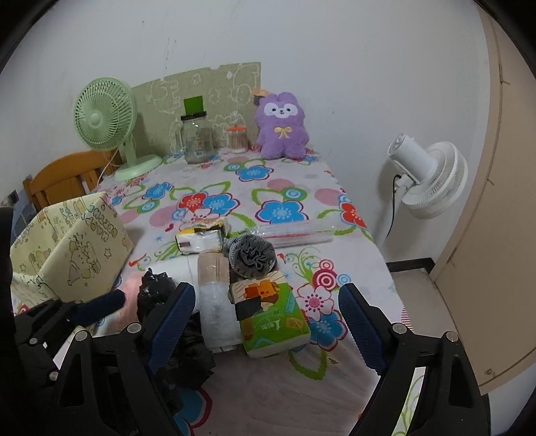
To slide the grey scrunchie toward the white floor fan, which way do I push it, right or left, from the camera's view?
Right
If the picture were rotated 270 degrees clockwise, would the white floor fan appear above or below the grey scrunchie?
Above
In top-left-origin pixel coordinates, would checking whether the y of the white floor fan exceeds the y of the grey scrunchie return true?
No
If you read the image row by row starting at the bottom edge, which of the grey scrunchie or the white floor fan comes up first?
The grey scrunchie
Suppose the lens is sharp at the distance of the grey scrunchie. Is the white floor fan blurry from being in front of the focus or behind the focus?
Behind the focus
